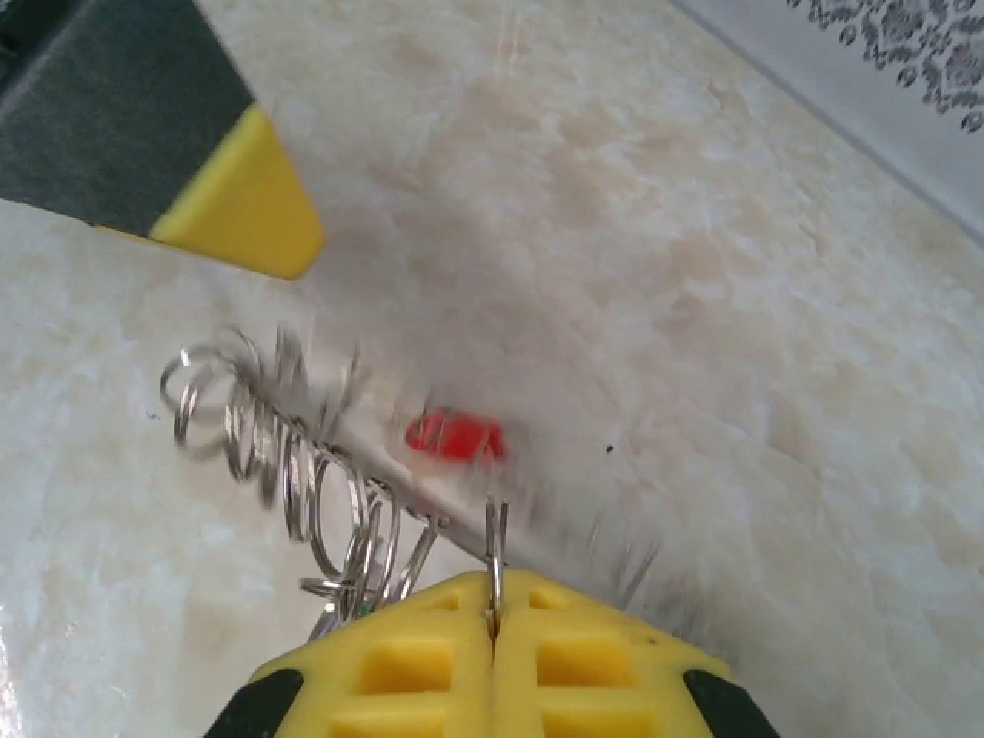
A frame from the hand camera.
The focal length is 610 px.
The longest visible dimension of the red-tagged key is 1.9 in.
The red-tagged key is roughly 1.0 in across.
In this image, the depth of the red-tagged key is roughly 11.8 in.
